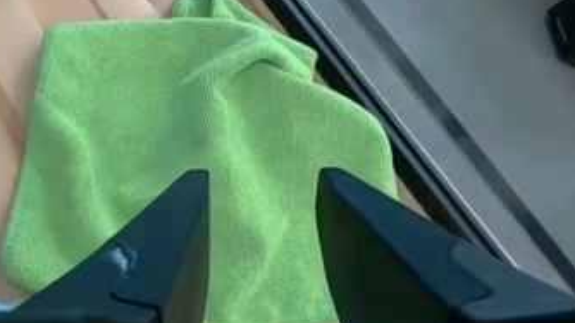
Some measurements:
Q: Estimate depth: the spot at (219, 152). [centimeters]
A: 34.4 centimeters
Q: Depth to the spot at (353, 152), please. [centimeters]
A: 40.7 centimeters
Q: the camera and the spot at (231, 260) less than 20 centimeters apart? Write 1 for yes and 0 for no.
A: 0
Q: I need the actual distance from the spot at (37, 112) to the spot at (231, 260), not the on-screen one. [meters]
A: 0.149 meters
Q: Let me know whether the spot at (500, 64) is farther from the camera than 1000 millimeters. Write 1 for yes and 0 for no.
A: 1
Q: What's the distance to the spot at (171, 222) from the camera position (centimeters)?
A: 7.9 centimeters
